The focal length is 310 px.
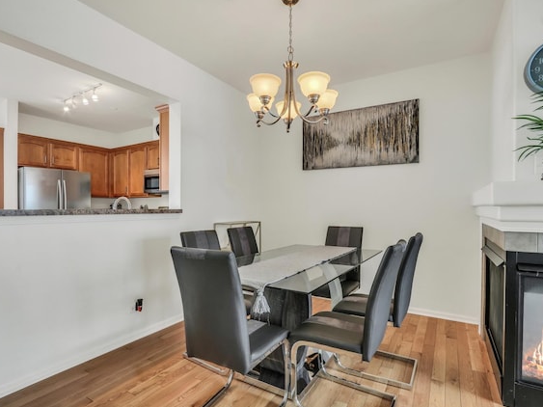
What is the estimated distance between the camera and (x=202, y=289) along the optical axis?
55.4 inches

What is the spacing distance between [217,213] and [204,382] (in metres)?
1.82

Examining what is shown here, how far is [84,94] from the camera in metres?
3.74

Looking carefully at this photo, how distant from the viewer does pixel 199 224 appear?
3.25 m

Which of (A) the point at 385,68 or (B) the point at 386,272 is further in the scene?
(A) the point at 385,68

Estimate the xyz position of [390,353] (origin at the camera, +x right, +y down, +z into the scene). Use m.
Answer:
(0.91, 1.14, 2.32)

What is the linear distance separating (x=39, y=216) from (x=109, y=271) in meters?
0.66

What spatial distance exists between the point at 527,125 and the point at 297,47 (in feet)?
6.13

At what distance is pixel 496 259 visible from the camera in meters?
1.93

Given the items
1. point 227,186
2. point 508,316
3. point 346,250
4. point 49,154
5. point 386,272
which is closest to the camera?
point 386,272

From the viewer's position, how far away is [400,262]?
5.45 feet

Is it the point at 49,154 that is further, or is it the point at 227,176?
the point at 49,154

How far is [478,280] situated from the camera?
2.86 meters

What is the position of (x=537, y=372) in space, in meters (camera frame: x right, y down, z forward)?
(1.47, 0.94, 1.66)

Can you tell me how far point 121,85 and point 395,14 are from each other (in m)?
2.22

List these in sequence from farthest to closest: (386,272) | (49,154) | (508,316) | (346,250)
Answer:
(49,154) → (346,250) → (508,316) → (386,272)

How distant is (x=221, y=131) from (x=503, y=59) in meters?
2.64

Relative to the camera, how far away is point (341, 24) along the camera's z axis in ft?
7.83

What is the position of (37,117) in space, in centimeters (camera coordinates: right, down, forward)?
(-346, -128, 464)

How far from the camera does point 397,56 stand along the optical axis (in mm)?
2893

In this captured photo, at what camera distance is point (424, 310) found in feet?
10.3

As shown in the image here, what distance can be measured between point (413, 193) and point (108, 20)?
3094mm
